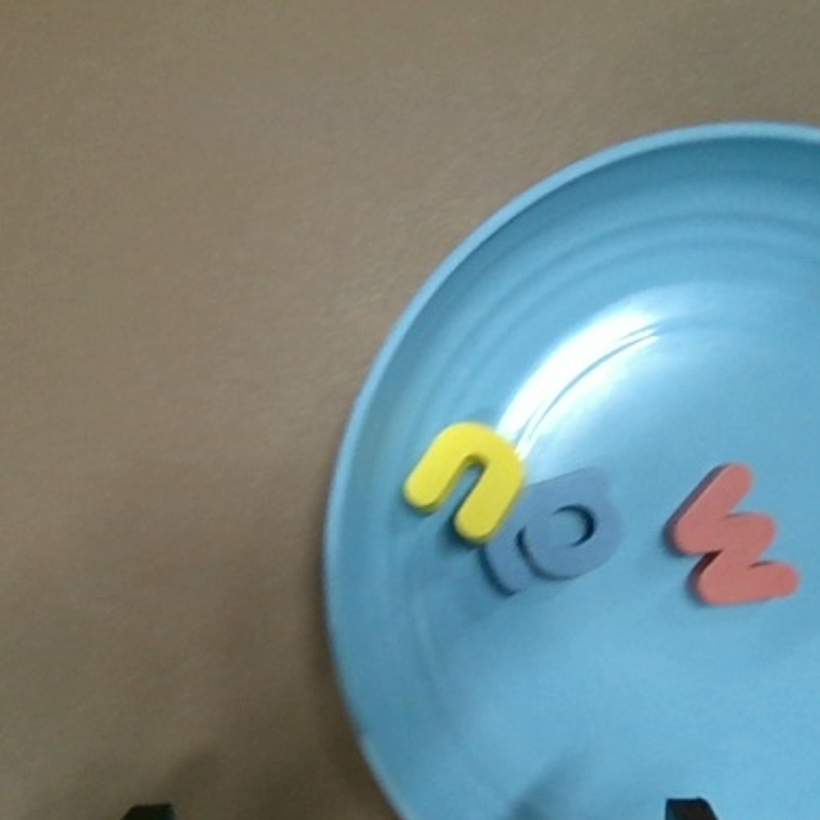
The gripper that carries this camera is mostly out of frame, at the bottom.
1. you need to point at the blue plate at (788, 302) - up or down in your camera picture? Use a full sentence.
Seen from the hand camera, aiming at the blue plate at (788, 302) calls for a shift up.
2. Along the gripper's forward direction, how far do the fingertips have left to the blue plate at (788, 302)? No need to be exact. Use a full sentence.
Ignoring sideways offset, the blue plate at (788, 302) is ahead of the fingertips along the tool axis by 0.05 m.
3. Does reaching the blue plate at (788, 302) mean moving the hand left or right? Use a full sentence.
To bring the tool in line with the blue plate at (788, 302), nudge it right.
